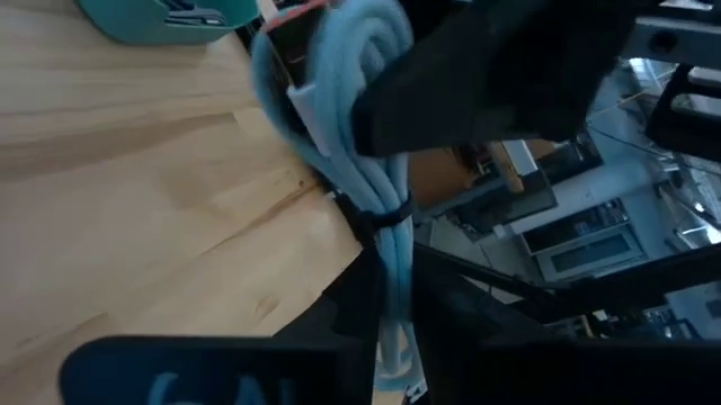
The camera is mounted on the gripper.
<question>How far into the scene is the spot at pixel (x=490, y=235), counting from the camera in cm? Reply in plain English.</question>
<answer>Around 302.4 cm.</answer>
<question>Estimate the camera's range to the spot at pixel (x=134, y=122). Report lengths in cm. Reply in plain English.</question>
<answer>Around 35.3 cm.</answer>
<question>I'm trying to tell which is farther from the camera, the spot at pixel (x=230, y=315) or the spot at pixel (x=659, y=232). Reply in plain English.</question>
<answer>The more distant is the spot at pixel (x=659, y=232).</answer>
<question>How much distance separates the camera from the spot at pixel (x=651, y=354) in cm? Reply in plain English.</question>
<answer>3.5 cm from the camera.</answer>
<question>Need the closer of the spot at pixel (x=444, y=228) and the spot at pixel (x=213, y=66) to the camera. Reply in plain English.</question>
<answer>The spot at pixel (x=213, y=66) is closer.</answer>
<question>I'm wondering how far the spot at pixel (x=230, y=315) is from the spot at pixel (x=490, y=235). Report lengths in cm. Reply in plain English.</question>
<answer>roughly 292.7 cm</answer>
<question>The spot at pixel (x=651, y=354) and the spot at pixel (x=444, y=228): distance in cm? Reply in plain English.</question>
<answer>Straight line: 388.1 cm.</answer>
